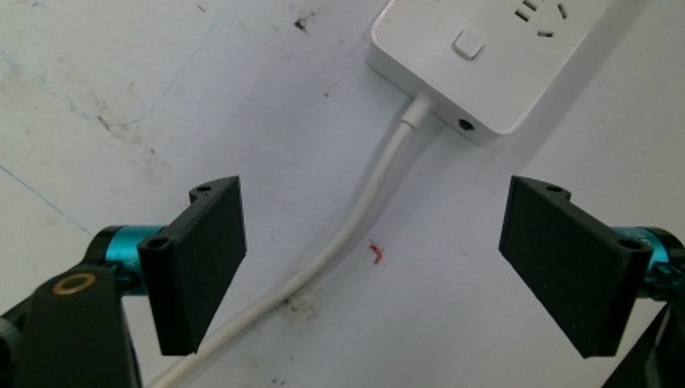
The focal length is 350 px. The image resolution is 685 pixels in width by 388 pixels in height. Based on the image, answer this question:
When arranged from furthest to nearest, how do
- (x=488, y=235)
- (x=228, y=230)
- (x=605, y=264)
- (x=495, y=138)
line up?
(x=488, y=235) → (x=495, y=138) → (x=228, y=230) → (x=605, y=264)

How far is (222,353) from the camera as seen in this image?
19.7 centimetres

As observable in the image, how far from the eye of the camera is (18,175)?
200 mm

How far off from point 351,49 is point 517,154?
11.0 cm

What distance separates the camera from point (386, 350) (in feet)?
0.640

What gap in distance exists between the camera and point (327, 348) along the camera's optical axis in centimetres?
19.6

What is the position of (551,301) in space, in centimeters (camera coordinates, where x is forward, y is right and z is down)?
(8.7, 5.2, 2.7)

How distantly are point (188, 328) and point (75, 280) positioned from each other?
0.023 m

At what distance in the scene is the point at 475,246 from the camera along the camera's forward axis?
0.195 meters

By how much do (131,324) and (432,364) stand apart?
17.2 cm

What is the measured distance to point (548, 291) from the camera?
0.291ft

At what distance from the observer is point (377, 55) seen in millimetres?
178

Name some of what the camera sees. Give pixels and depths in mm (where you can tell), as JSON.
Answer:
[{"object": "square button", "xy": [467, 44], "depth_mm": 166}, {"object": "cord", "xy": [340, 243]}]

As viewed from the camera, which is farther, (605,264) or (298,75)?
(298,75)

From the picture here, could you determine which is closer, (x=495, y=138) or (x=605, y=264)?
(x=605, y=264)

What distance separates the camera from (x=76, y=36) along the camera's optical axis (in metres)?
0.200

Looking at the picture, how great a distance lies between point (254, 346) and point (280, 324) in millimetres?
20

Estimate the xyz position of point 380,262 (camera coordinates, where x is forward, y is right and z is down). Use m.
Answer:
(0.196, 0.021, 0.038)
